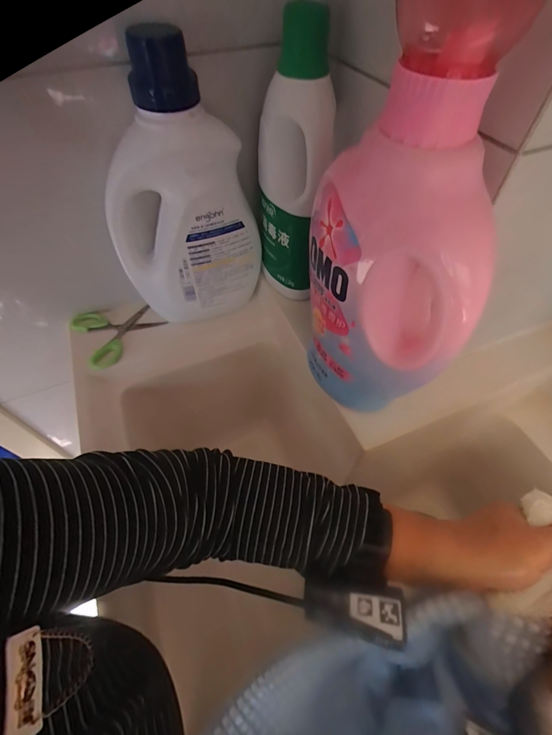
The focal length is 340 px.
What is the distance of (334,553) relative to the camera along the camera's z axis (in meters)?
0.25

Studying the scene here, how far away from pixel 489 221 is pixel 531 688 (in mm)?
325

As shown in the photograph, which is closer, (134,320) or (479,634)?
(479,634)

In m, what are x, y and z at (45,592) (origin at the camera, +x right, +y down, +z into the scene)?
(-0.113, 0.110, 0.164)

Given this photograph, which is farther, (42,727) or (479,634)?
(479,634)

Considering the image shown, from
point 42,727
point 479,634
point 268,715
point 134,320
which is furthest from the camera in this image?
point 134,320

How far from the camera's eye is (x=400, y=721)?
23.7 centimetres

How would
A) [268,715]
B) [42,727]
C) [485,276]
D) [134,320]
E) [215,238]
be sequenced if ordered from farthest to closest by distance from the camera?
1. [134,320]
2. [215,238]
3. [268,715]
4. [485,276]
5. [42,727]

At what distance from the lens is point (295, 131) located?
32.8 centimetres

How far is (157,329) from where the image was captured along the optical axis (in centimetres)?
48.6

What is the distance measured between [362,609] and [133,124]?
1.512ft

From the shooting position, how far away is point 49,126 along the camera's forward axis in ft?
1.33

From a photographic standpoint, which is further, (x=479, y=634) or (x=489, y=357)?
(x=489, y=357)

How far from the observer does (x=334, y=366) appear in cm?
34.0

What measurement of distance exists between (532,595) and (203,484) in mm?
246

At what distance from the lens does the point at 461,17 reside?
0.535 ft

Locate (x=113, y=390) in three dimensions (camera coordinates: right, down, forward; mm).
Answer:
(-217, 30, 448)

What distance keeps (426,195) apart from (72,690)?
31.8cm

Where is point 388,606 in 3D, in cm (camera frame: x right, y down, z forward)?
(7.7, 16.4, 23.1)

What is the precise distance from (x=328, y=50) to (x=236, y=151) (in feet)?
0.38

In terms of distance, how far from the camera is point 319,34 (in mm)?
284

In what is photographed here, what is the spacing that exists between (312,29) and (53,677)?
467mm

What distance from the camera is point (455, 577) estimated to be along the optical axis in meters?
0.25
